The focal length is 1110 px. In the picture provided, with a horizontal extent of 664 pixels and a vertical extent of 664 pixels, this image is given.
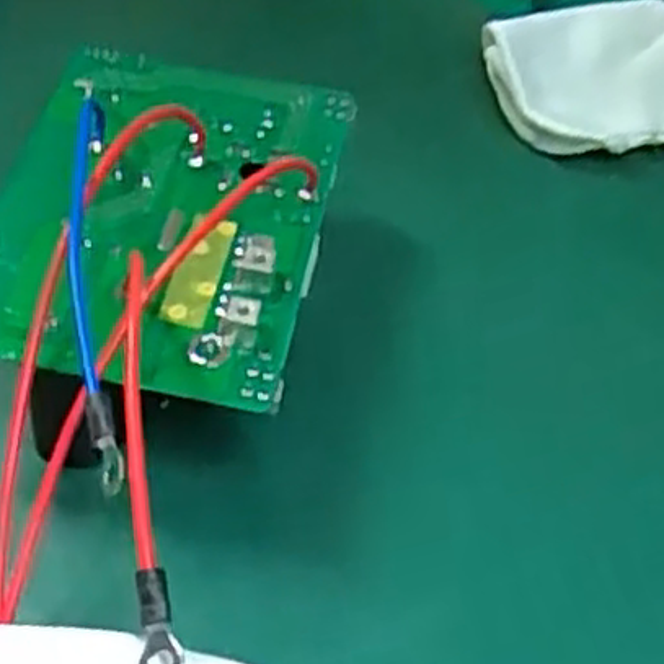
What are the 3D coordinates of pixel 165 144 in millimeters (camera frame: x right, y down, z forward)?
(-60, -66, 408)

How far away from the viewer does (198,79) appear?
0.436 metres

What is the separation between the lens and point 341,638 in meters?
0.342

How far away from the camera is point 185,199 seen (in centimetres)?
39.4

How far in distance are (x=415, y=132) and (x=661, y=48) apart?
0.115 m

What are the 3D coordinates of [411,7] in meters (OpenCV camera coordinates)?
(0.040, -0.166, 0.614)

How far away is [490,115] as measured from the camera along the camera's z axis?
53.2 centimetres

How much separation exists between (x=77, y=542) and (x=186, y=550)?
0.038 metres

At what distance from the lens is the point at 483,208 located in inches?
18.97

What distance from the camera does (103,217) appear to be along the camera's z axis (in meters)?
0.384

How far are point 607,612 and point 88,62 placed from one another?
0.908ft

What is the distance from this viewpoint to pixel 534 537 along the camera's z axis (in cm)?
37.4

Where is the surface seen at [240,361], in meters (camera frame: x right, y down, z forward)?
(-0.029, 0.010, 0.347)

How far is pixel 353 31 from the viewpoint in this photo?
1.980ft

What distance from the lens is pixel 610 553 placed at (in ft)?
1.228
